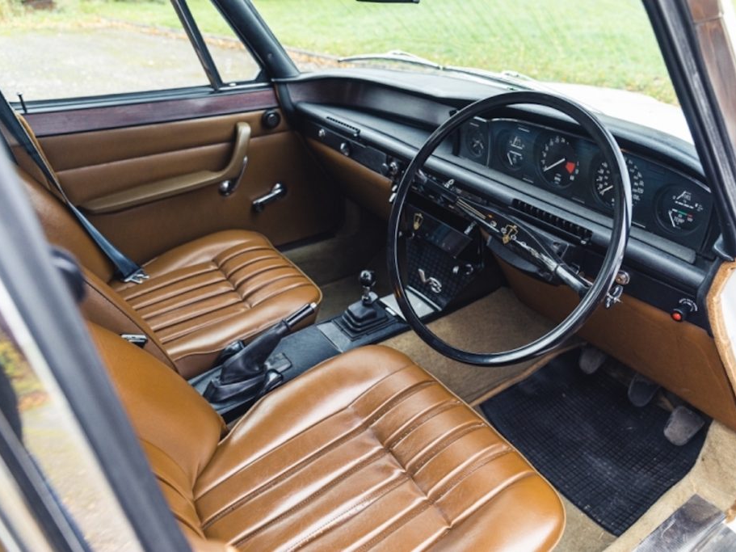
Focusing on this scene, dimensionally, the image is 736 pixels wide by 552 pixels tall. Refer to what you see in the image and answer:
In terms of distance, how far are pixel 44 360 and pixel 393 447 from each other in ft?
2.99

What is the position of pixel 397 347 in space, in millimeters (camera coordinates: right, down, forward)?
(93, 221, 1828)

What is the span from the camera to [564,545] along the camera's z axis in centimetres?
148

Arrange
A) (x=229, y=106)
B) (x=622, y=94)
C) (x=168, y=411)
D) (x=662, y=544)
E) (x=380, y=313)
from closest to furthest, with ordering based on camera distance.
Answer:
(x=168, y=411) < (x=662, y=544) < (x=622, y=94) < (x=380, y=313) < (x=229, y=106)

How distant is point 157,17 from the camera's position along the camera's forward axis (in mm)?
2247

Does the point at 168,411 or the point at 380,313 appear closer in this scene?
the point at 168,411

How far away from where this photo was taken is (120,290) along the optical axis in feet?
6.21

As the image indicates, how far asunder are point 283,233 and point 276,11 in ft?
2.94

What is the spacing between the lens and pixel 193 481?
114 centimetres

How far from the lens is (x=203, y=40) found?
7.43ft

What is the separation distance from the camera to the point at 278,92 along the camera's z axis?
7.97 ft

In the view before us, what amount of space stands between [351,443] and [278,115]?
1609 millimetres

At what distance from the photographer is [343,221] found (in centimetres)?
269

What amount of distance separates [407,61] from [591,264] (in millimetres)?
1172

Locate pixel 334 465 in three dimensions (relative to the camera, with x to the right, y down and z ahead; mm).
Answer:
(-67, 376, 1167)

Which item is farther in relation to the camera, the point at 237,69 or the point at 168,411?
the point at 237,69

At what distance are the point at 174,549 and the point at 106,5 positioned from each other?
2.23m

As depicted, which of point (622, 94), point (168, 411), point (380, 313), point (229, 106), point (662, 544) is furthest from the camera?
point (229, 106)

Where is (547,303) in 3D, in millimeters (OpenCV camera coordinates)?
(555, 85, 1802)

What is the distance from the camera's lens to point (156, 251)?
2277 millimetres

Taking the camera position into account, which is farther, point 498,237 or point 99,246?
point 99,246

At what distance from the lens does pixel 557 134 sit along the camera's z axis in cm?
143

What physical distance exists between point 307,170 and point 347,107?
0.37 metres
